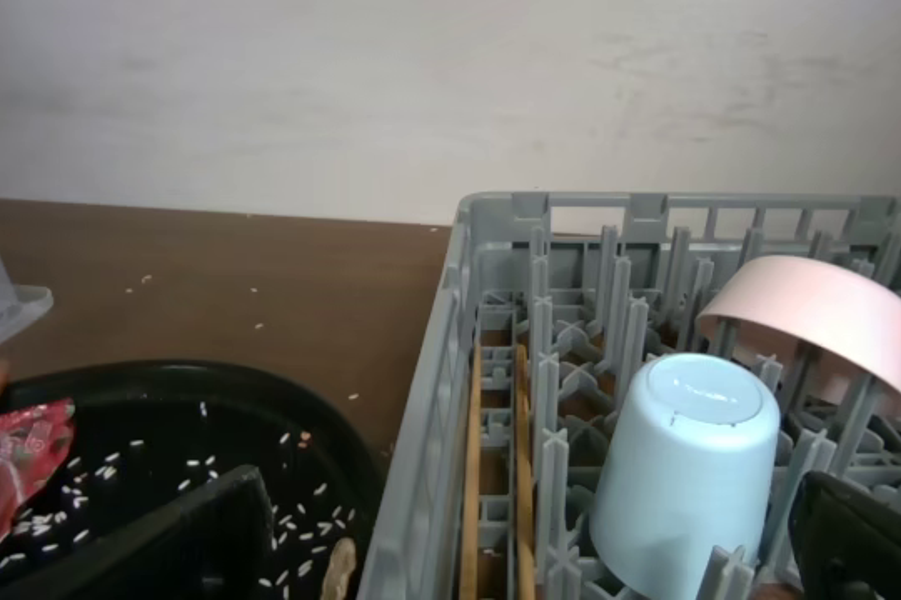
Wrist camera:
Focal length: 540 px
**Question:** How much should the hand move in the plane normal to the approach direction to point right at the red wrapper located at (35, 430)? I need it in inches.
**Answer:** 11.8 inches left, 5.5 inches down

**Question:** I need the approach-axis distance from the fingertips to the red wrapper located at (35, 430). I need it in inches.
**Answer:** 7.5 inches

